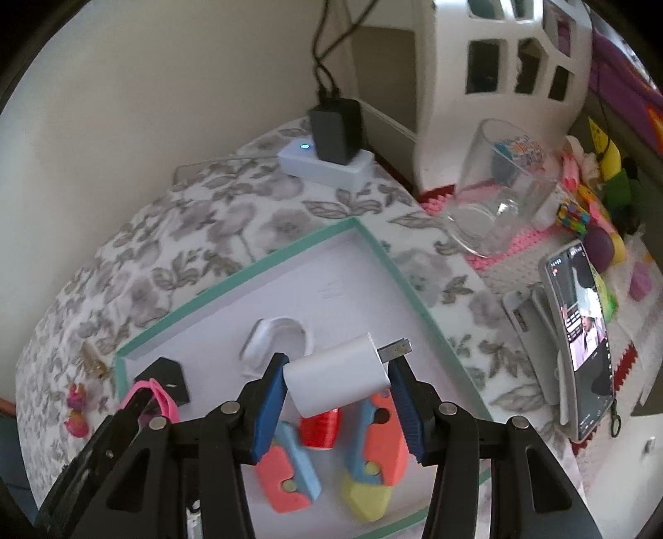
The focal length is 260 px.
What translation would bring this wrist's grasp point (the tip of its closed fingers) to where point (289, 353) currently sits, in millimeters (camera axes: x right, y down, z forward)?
(-39, 13, 70)

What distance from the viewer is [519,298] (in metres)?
0.18

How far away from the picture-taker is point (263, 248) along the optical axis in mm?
253

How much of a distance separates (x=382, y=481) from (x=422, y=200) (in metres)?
0.27

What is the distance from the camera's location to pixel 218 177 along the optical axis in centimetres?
33.1

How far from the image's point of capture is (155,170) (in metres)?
0.34

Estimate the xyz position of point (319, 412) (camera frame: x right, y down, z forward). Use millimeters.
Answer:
(-7, 51, 100)

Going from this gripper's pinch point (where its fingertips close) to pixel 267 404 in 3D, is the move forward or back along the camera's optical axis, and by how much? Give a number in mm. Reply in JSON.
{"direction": "back", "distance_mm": 48}

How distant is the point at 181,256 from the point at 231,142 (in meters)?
0.25

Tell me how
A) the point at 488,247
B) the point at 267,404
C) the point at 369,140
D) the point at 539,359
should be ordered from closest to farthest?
the point at 267,404 < the point at 539,359 < the point at 488,247 < the point at 369,140

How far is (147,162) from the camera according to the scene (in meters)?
0.32

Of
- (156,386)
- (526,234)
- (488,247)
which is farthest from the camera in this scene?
(526,234)

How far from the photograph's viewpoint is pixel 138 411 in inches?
4.63

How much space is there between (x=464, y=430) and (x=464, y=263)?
18.6cm

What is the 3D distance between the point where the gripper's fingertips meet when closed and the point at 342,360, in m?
0.03

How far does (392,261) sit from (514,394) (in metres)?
0.15

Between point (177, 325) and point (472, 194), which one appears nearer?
point (472, 194)

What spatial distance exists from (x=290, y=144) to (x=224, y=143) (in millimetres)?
179

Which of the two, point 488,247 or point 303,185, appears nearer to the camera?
point 488,247

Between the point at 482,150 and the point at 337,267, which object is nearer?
the point at 482,150

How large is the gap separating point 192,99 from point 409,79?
33.5 cm

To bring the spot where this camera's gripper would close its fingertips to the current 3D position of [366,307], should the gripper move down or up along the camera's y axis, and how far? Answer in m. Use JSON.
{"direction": "up", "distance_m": 0.024}

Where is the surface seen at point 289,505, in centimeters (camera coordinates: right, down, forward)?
(-3.2, 14.7, 12.8)

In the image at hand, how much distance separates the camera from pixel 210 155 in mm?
371

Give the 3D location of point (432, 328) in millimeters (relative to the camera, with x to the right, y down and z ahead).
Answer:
(68, 25, 170)

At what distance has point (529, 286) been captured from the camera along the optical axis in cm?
18.1

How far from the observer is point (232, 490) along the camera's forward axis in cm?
4.2
